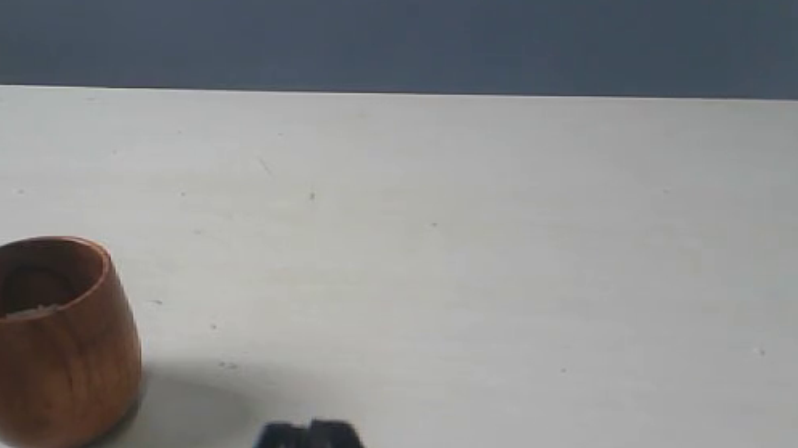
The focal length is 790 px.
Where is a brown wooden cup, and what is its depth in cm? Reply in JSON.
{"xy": [47, 349], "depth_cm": 30.8}
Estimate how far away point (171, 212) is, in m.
0.53
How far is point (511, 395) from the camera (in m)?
0.37
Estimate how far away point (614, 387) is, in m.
0.38
